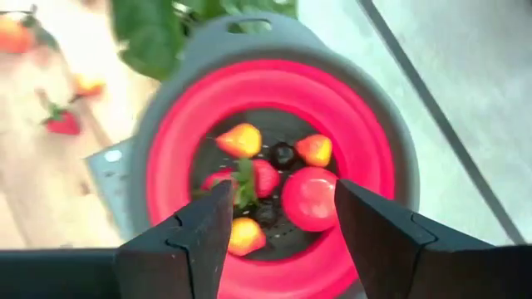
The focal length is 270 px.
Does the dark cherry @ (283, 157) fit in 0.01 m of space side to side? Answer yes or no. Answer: no
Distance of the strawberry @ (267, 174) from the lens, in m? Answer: 0.228 m
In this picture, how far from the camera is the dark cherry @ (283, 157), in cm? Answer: 24.1 cm
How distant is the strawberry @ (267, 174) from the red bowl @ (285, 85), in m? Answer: 0.077 m
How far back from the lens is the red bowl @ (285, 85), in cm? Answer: 22.9 cm
